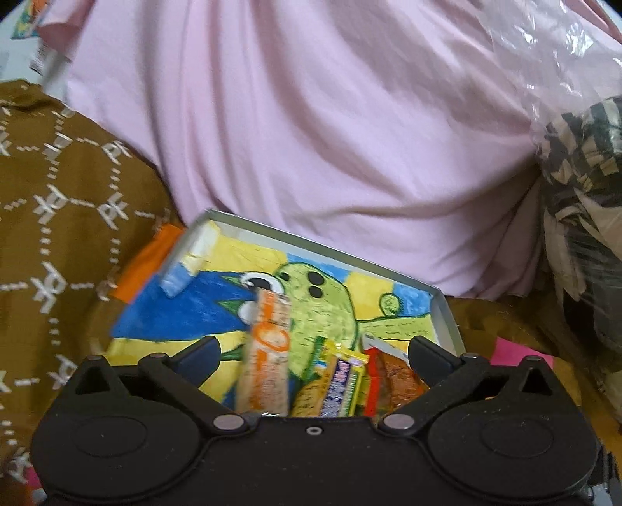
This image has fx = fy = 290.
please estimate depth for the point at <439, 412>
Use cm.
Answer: 6.2 cm
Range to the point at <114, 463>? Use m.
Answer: 0.038 m
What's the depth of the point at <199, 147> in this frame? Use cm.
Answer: 32.0 cm
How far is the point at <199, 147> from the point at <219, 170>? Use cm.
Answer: 4.1 cm
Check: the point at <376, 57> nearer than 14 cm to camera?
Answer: no
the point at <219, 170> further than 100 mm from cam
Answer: yes
